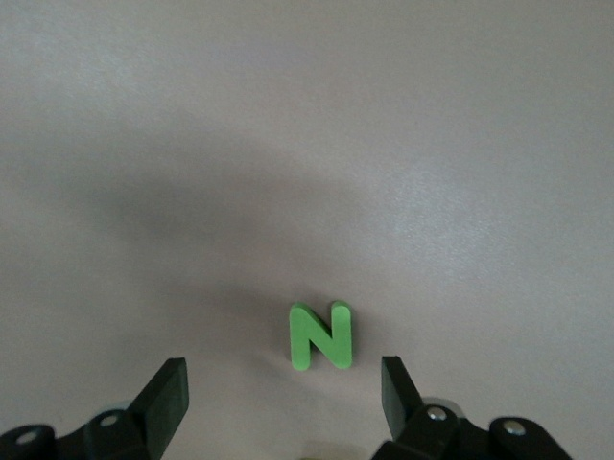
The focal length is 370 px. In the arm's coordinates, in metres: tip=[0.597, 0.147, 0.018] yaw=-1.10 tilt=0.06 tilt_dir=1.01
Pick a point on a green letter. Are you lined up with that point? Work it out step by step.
Green letter: at (320, 336)
Going straight down, the gripper lands at: (287, 352)
Error right in the picture ≈ 0.017 m
Error up in the picture ≈ 0.008 m
Picture right, in the arm's axes = (cos(yaw), sin(yaw)) = (cos(-1.10), sin(-1.10)) = (0.454, -0.891)
Picture up, in the arm's axes = (-sin(yaw), cos(yaw)) = (0.891, 0.454)
Move = error right × picture right + error up × picture up = 0.017 × (0.454, -0.891) + 0.008 × (0.891, 0.454) = (0.015, -0.012) m
Goal = tip + move = (0.597, 0.147) + (0.015, -0.012) = (0.612, 0.135) m
Length of the move = √(0.015² + (-0.012)²) = 0.019 m
Lined up (within 0.02 m)? 0.019 < 0.02, so yes
